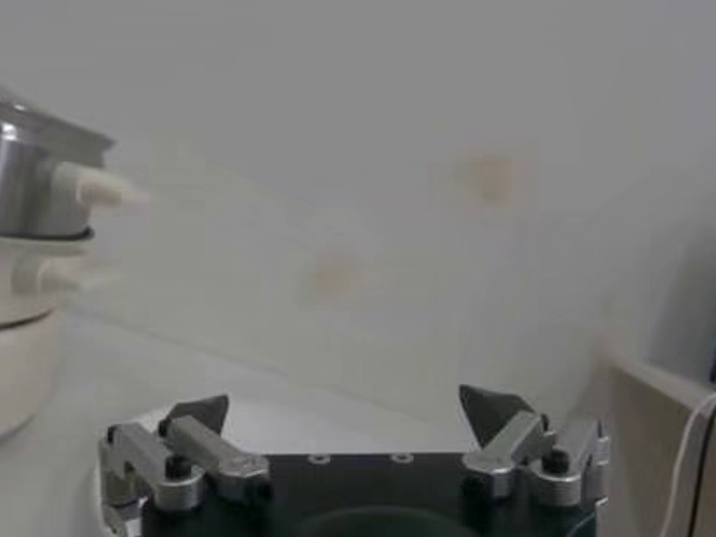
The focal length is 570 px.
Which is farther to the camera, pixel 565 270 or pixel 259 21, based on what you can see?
pixel 565 270

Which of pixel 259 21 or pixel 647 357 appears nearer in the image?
pixel 259 21

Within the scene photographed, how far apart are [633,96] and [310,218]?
0.461m

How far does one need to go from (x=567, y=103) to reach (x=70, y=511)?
0.727 meters

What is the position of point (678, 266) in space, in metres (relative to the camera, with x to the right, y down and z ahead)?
(0.440, -0.002, 0.814)

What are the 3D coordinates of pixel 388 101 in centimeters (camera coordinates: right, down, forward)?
(3.8, -21.5, 74.4)

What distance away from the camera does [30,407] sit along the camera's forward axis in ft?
1.294

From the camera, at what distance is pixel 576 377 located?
810 millimetres

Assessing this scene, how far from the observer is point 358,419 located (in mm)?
658

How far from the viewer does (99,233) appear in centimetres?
71.5

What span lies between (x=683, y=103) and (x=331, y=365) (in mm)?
589

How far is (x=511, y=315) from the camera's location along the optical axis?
2.595 ft

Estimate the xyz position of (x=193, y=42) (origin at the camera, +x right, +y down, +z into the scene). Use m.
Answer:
(-0.207, -0.283, 0.704)

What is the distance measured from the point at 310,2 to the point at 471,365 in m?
0.519

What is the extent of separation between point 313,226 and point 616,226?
0.411 metres

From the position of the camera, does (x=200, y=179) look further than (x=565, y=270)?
No

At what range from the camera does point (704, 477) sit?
0.578 meters

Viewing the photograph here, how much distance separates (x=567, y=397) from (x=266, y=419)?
45.3 cm

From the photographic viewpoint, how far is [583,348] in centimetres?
80.8

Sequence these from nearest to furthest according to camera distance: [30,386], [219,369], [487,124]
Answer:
[30,386]
[219,369]
[487,124]

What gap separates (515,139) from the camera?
30.30 inches

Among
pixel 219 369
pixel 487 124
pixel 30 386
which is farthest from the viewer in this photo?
pixel 487 124

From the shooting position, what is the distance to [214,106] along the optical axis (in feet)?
2.348
